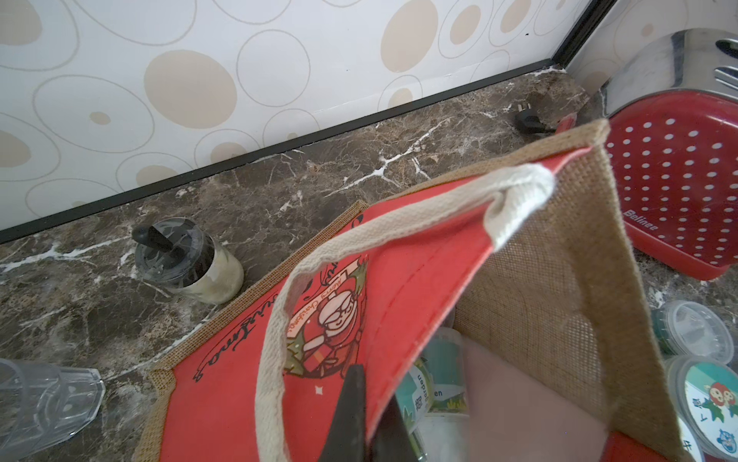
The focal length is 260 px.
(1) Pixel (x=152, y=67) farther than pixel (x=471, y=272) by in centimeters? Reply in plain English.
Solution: Around 23.4 centimeters deeper.
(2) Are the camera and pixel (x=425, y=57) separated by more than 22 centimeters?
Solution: yes
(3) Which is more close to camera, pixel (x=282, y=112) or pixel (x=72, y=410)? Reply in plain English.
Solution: I'd say pixel (x=72, y=410).
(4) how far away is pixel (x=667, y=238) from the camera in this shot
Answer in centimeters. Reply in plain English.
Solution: Maybe 36.2 centimeters.
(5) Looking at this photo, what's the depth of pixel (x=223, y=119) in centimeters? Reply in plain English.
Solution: The camera is 39.3 centimeters from pixel (x=223, y=119).
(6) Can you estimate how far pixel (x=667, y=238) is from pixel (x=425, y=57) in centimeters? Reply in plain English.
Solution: 45.0 centimeters or so.
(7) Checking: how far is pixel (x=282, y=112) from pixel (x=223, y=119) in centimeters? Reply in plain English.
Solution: Around 9.0 centimeters.
